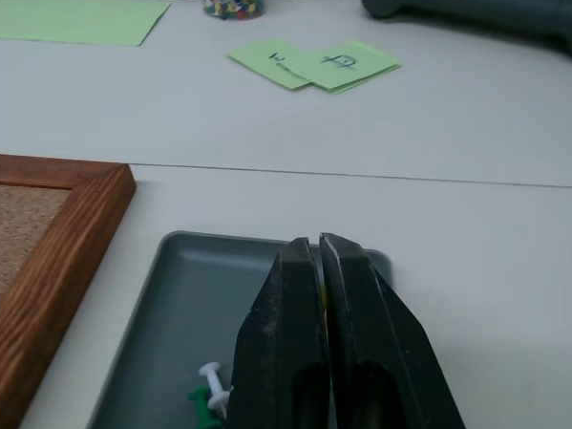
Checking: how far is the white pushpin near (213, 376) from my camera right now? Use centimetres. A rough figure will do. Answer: 12 cm or so.
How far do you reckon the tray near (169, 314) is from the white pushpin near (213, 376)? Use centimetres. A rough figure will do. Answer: My estimate is 3 cm.
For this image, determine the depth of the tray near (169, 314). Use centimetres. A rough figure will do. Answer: It's roughly 14 cm from the lens.
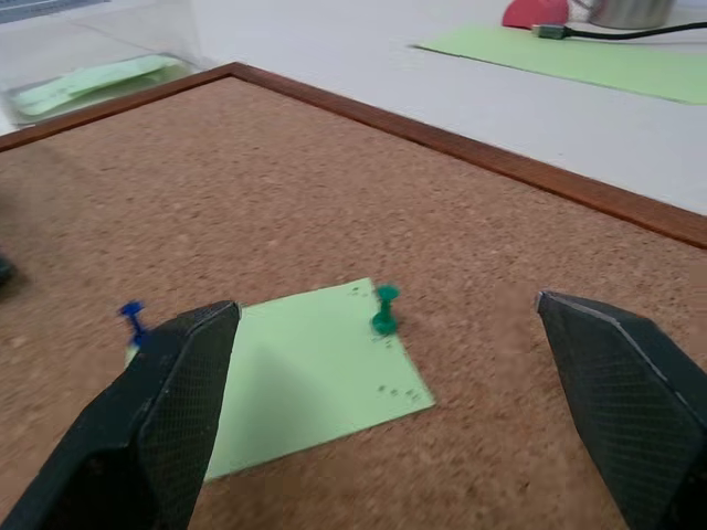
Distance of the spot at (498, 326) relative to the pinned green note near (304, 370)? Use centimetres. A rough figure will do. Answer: ~6 cm
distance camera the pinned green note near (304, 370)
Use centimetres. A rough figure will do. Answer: Somewhere near 12 cm.
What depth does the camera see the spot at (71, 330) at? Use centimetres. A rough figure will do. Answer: Looks like 13 cm.
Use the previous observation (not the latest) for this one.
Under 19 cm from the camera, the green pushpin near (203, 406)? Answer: yes
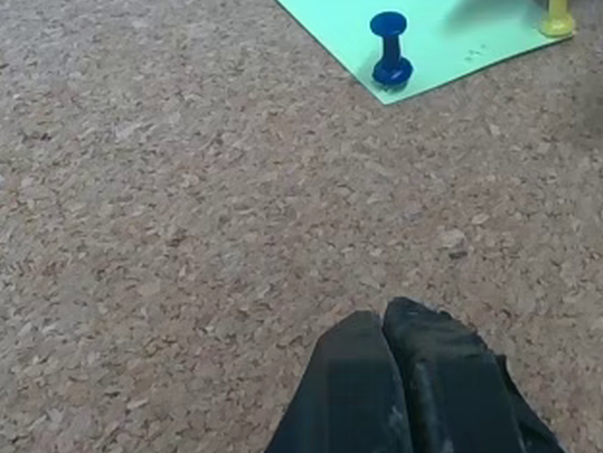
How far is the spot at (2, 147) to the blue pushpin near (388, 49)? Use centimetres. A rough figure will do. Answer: About 7 cm, straight-line.
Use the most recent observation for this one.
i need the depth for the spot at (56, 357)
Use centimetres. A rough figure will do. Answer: The camera is 11 cm from the spot at (56, 357).
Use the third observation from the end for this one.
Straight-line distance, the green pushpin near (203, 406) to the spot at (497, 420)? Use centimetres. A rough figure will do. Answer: I get 9 cm.
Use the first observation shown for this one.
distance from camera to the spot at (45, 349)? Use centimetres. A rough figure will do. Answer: Around 12 cm.
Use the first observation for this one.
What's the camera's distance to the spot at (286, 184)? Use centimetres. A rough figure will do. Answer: Looks like 20 cm.
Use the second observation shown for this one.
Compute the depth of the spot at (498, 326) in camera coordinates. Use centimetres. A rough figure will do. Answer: 13 cm.
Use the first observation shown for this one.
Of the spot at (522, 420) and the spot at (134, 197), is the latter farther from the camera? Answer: yes
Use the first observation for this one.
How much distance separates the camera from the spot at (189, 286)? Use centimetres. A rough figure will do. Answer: It's roughly 15 cm from the lens.
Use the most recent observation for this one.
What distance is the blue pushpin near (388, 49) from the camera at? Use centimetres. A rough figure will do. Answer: Close to 14 cm.
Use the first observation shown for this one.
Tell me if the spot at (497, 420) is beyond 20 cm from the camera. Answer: no
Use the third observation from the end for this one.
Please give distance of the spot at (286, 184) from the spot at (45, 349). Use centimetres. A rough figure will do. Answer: About 13 cm.
